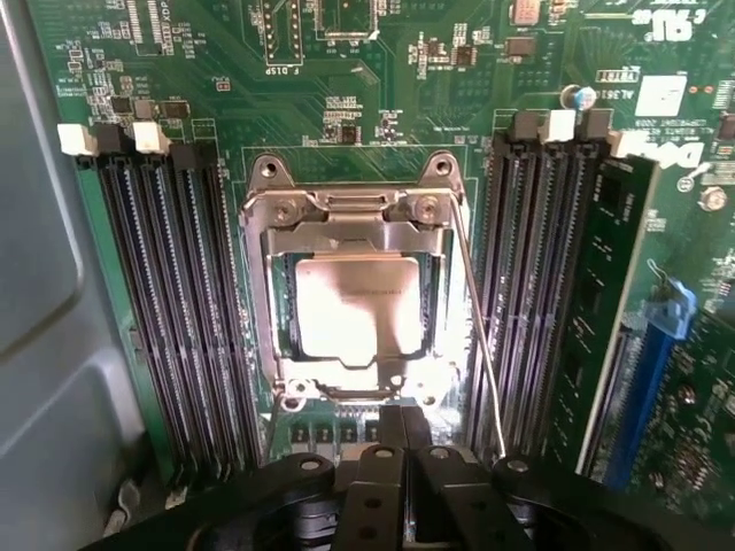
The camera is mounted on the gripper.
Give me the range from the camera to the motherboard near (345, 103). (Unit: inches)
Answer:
It's roughly 5.5 inches from the lens.
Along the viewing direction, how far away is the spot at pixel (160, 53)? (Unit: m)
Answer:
Somewhere near 0.132 meters.
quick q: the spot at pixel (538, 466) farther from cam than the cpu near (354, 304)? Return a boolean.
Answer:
False
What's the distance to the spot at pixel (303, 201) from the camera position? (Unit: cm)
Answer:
Its depth is about 14.6 centimeters.
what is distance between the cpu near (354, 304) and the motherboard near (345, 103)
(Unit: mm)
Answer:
It comes to 66 millimeters.
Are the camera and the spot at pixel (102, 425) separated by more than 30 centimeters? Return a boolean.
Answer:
False
